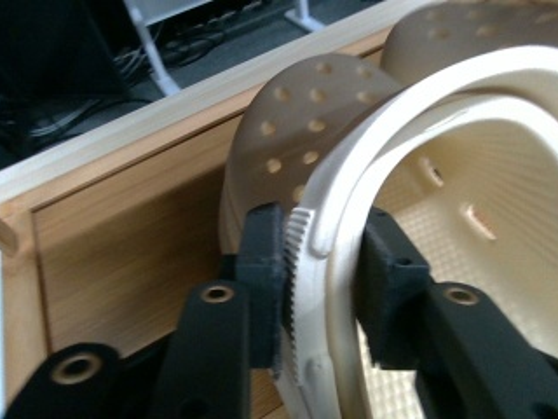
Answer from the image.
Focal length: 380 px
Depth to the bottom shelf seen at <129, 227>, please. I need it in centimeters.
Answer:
approx. 22.6cm
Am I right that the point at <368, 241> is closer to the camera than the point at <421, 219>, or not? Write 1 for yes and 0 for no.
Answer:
1
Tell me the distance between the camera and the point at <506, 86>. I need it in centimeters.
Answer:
approx. 8.5cm
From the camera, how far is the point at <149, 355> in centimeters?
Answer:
approx. 6.2cm
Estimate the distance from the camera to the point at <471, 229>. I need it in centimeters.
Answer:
approx. 14.3cm
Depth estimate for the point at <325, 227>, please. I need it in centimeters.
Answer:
approx. 7.9cm
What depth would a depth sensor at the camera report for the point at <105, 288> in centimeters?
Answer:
approx. 20.2cm
